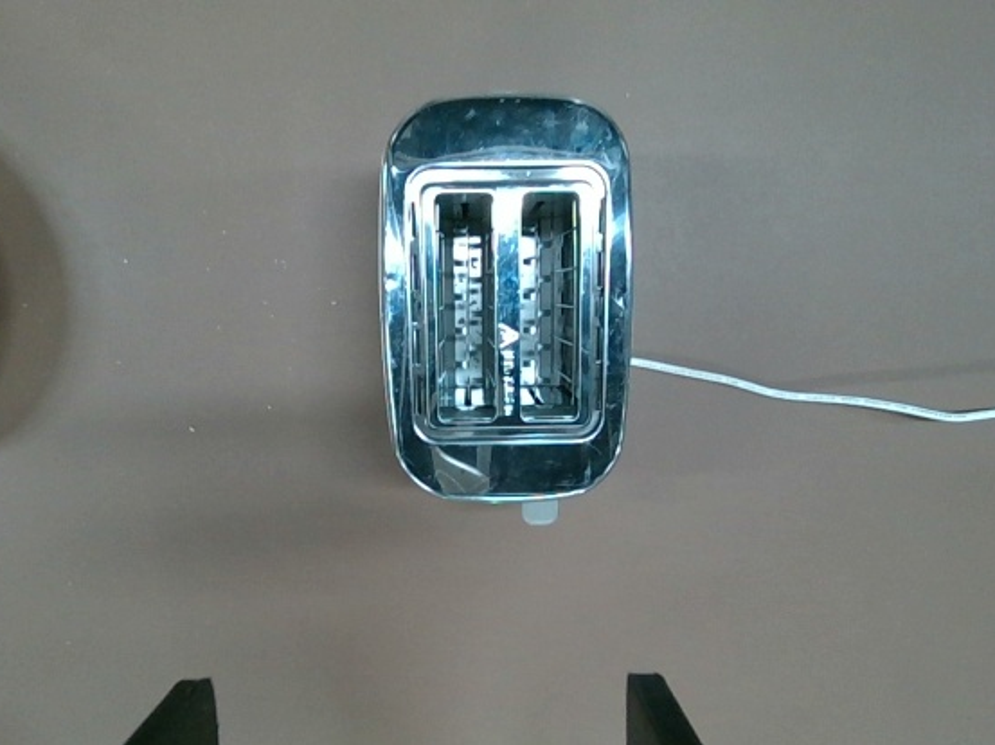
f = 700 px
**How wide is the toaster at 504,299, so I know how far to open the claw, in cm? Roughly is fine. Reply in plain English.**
The span of the toaster at 504,299 from edge to edge is 15cm.

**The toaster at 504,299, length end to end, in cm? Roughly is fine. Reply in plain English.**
Taking its longest dimension, the toaster at 504,299 measures about 24cm.

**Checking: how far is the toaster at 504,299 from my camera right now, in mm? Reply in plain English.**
The toaster at 504,299 is at a depth of 424mm.

